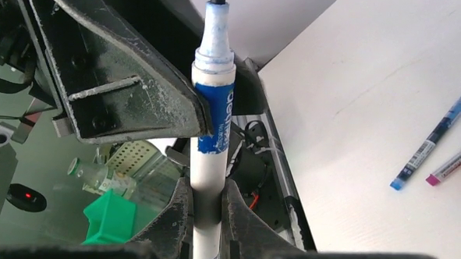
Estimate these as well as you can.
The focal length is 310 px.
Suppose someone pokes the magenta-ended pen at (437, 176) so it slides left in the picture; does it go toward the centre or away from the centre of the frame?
toward the centre
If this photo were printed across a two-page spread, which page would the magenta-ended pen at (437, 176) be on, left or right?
right
